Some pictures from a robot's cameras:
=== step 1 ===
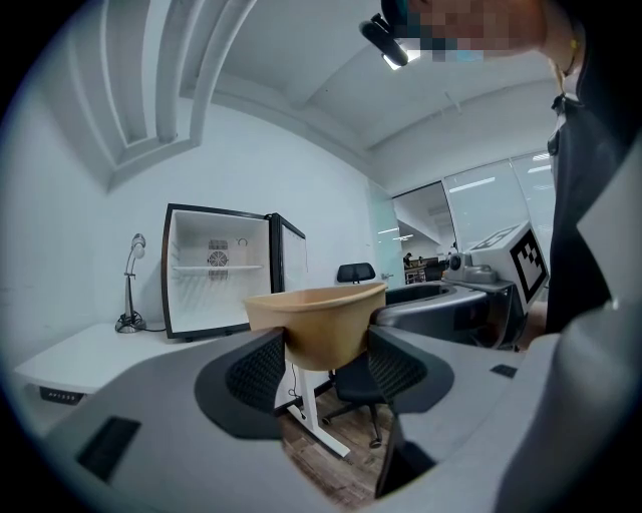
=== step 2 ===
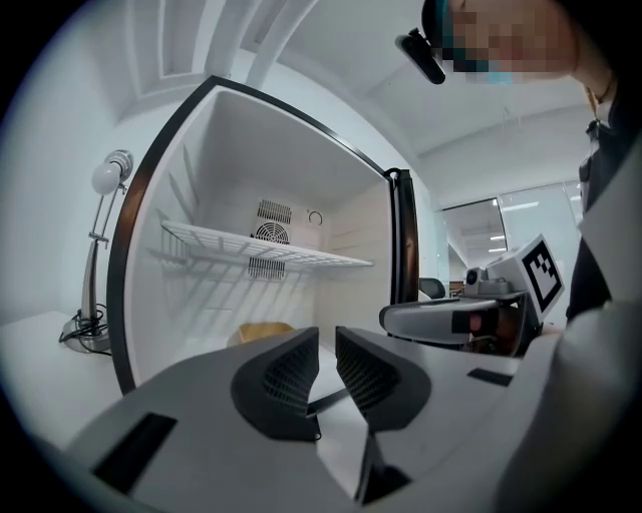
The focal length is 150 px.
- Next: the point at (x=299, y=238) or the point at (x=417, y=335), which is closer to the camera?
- The point at (x=417, y=335)
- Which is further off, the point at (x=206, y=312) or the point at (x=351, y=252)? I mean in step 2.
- The point at (x=351, y=252)
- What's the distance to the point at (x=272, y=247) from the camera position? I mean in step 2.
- Around 7.8 in
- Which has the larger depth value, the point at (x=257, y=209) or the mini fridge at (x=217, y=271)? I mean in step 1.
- The point at (x=257, y=209)
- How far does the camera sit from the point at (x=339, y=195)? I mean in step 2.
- Around 15.5 in
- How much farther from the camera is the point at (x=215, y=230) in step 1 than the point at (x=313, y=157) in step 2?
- 14.7 in
